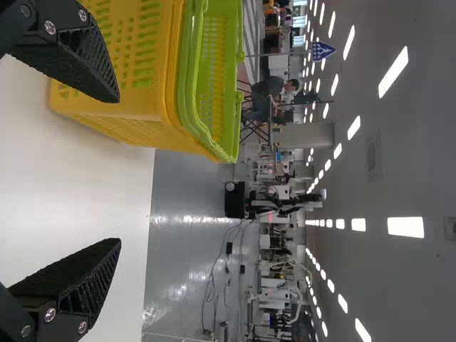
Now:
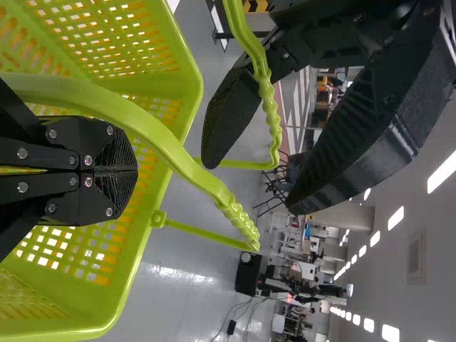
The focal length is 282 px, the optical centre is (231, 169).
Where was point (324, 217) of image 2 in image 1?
[290, 140]
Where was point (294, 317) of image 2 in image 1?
[277, 234]
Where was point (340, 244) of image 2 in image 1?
[307, 164]
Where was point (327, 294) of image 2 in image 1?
[306, 201]
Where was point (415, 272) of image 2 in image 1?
[373, 170]
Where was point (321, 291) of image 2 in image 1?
[301, 199]
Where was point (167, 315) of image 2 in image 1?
[178, 242]
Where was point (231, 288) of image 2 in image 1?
[222, 216]
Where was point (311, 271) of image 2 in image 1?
[286, 191]
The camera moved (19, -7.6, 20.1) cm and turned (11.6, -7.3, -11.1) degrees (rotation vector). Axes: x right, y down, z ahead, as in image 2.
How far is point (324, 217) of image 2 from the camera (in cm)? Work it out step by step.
In image 1: (290, 140)
Lens distortion: small
Without the rotation = (290, 140) rotated by (-11.6, 7.3, 11.1) degrees = (328, 213)
Shift in x = 328 - 324 = 4 px, too small to triangulate
Depth by eye ~ 860.6 cm
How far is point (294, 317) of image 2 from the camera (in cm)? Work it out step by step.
In image 1: (277, 234)
Lens distortion: small
Without the rotation = (277, 234) rotated by (-11.6, 7.3, 11.1) degrees = (299, 313)
Shift in x = 299 - 294 = 5 px, too small to triangulate
Depth by eye ~ 940.8 cm
